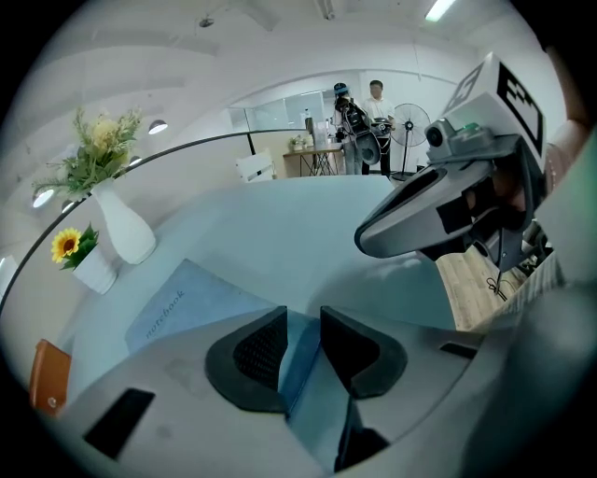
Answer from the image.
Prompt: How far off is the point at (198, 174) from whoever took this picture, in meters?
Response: ~0.581 meters

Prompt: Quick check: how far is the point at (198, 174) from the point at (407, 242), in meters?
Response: ~0.842 meters

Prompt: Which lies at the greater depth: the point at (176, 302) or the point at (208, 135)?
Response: the point at (208, 135)

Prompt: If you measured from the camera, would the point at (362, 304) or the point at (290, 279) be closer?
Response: the point at (362, 304)

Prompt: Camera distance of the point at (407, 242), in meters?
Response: ~0.080 meters

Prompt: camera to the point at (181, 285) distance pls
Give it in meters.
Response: ~0.144 meters

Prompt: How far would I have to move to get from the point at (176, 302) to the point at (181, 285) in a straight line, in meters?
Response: ~0.027 meters

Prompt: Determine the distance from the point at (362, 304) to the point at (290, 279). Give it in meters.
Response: ~0.077 meters

